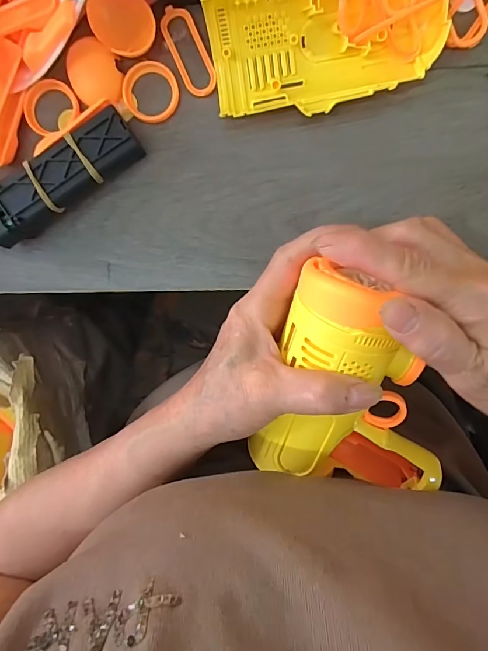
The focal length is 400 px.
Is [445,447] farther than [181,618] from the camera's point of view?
Yes

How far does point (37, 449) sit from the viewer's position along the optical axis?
1.071 feet

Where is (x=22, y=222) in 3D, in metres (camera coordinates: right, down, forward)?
(-0.138, -0.064, 0.256)

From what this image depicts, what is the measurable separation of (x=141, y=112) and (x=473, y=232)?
0.226m

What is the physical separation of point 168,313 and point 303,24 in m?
0.239

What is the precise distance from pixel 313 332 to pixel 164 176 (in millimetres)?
151

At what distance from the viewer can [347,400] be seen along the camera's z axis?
0.184 m

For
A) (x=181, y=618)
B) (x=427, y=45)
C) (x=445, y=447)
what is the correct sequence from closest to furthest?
(x=181, y=618), (x=427, y=45), (x=445, y=447)

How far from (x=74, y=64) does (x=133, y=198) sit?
87 mm

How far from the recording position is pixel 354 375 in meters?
0.191

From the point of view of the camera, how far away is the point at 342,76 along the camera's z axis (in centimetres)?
25.2

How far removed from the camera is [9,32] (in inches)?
9.93

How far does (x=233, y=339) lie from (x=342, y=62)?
0.188 meters

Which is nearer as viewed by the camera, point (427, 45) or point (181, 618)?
point (181, 618)

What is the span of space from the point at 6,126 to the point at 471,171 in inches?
11.71

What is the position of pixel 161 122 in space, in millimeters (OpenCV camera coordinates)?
(-53, -131, 264)

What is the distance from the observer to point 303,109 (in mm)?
244

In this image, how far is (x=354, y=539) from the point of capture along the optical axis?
164 millimetres

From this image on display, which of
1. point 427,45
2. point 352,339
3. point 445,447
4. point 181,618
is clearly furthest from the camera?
point 445,447

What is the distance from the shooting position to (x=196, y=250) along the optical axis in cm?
27.1

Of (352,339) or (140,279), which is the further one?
(140,279)

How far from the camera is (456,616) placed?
0.141 meters

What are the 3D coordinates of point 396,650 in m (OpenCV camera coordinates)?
(0.050, 0.107, 0.129)
